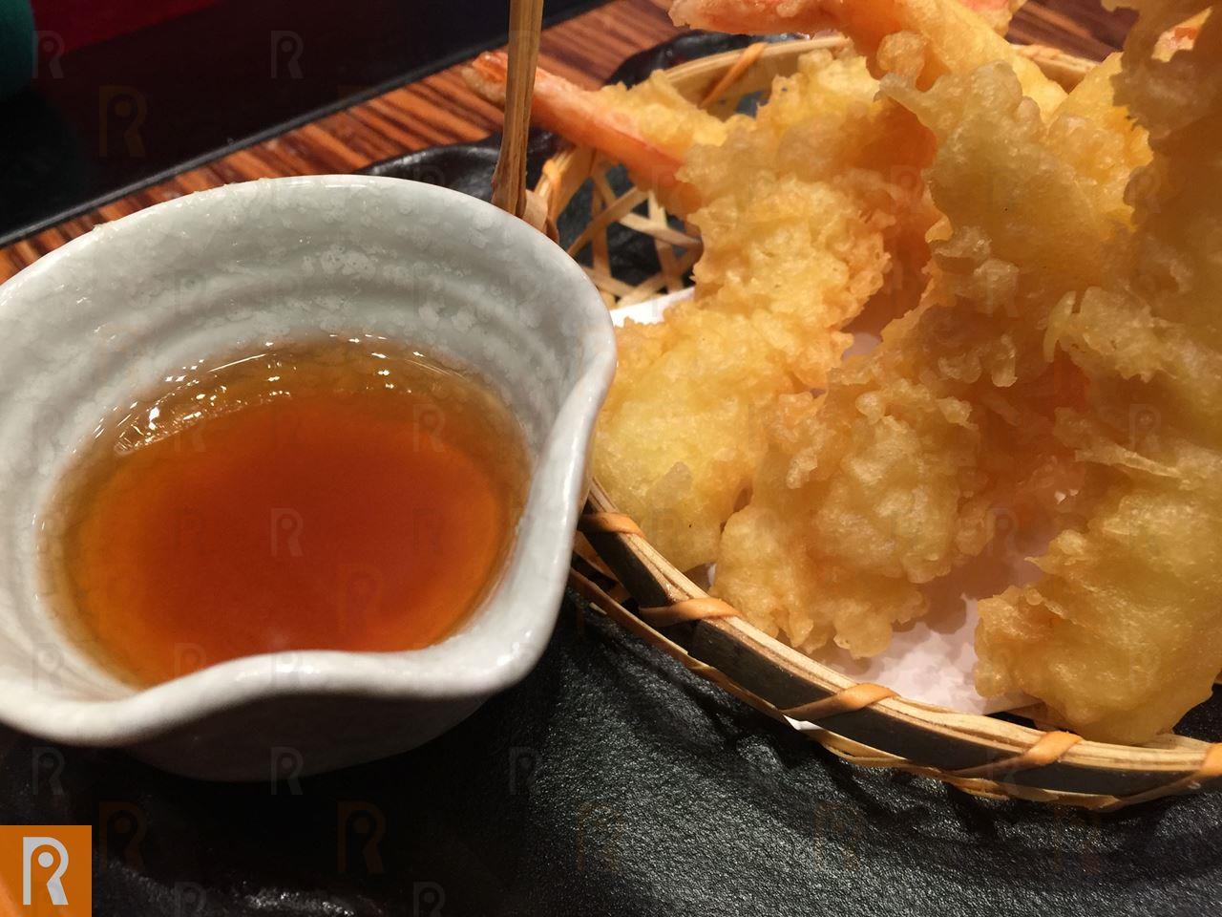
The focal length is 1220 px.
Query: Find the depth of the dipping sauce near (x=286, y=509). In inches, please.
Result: Its depth is about 7.2 in.
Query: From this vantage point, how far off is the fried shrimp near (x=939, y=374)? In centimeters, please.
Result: It's 18.1 cm away.
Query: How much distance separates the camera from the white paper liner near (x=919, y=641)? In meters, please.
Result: I'd say 0.195 m.
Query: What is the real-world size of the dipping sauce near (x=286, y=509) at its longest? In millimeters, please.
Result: Looks like 71 mm.
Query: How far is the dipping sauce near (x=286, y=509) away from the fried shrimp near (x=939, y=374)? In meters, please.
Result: Best guess: 0.099 m.
